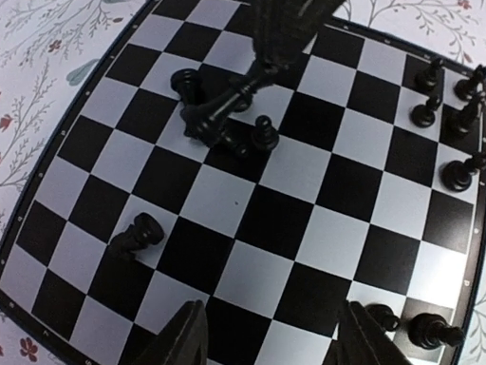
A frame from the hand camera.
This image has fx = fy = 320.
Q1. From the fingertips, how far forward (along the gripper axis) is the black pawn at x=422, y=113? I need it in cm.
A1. 11.4 centimeters

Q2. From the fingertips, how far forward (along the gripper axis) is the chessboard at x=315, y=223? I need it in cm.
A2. 7.0 centimeters

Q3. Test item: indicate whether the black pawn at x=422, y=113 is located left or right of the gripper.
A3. right

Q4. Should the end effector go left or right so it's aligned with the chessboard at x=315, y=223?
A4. right

